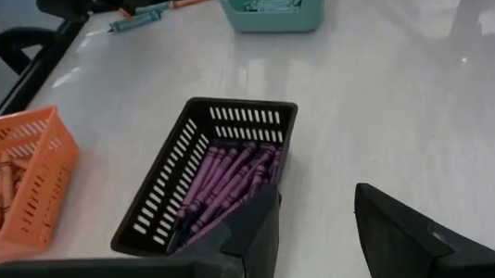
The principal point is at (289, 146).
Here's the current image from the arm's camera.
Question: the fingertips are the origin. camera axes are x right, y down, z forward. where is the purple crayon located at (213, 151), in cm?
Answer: (-8.9, -1.3, 20.4)

